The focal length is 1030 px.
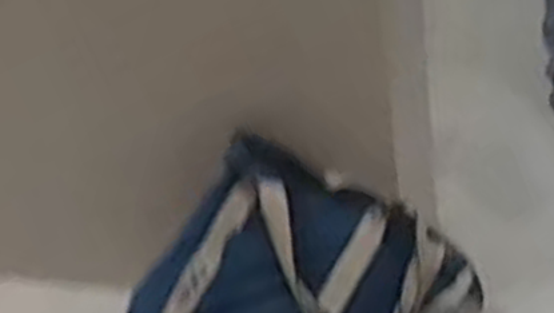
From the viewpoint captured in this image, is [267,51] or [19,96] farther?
[19,96]

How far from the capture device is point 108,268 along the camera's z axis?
156.5 centimetres

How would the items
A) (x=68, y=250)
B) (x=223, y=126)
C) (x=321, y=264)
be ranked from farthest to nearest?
1. (x=68, y=250)
2. (x=223, y=126)
3. (x=321, y=264)

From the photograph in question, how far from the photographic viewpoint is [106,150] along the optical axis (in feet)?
4.685

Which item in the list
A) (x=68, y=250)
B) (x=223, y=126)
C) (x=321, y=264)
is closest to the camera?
(x=321, y=264)

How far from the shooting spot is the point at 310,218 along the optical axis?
1.220 meters

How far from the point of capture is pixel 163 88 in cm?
133.0

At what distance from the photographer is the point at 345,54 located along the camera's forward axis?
46.67 inches

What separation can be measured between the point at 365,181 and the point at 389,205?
0.157 ft

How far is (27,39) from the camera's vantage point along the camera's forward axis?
131.9 centimetres

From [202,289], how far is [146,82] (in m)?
0.274

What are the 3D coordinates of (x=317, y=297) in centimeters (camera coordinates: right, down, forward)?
(4.7, 16.7, 121.5)

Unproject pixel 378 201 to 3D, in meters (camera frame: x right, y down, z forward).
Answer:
(0.124, 0.054, 1.249)

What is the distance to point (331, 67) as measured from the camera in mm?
1209

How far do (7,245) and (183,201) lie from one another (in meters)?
0.320

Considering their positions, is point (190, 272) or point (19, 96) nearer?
point (190, 272)

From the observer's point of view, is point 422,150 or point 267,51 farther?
point 422,150

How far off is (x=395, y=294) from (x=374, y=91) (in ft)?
0.808

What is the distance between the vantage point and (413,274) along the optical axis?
124.0 centimetres

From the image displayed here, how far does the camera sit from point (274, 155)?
1.221m

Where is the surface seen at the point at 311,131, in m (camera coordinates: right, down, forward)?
(0.044, -0.031, 1.298)

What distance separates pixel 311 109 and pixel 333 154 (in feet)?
0.220

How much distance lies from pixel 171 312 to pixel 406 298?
289mm
